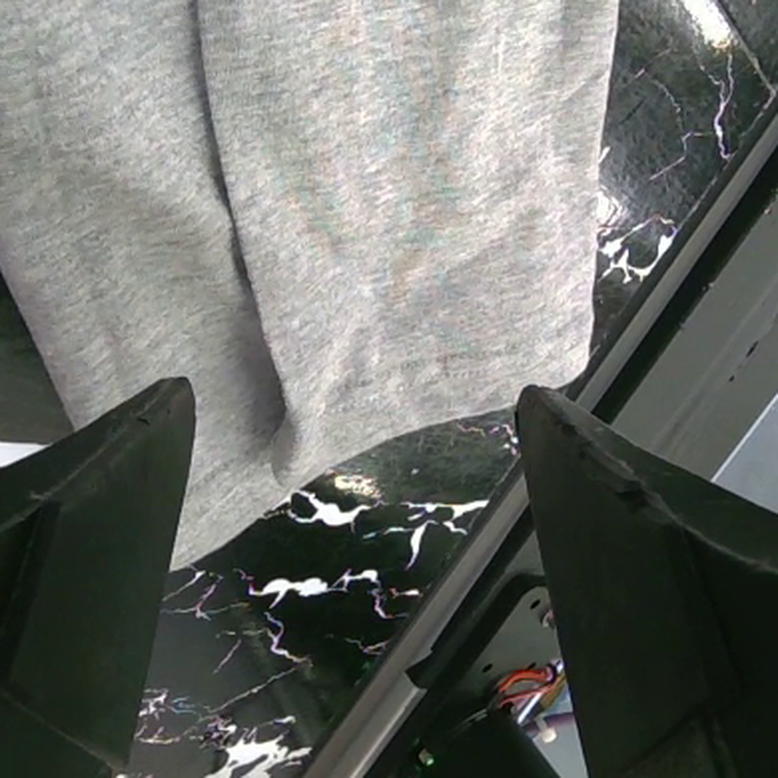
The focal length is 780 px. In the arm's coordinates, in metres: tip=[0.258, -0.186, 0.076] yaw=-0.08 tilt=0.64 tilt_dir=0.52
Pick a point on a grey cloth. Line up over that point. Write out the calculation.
Grey cloth: at (264, 80)
Where the gripper would land: (228, 275)
Error right in the image ≈ 0.010 m
Error up in the image ≈ 0.048 m
Image right, in the arm's axes = (cos(yaw), sin(yaw)) = (cos(-0.08), sin(-0.08)) = (0.997, -0.080)
Image up, in the arm's axes = (-sin(yaw), cos(yaw)) = (0.080, 0.997)
Move = error right × image right + error up × image up = 0.010 × (0.997, -0.080) + 0.048 × (0.080, 0.997) = (0.014, 0.047) m
New position = tip + move = (0.258, -0.186) + (0.014, 0.047) = (0.272, -0.139) m
Length of the move = √(0.014² + 0.047²) = 0.049 m
Lined up before the move (within 0.02 m)? 0.049 ≥ 0.02, so no
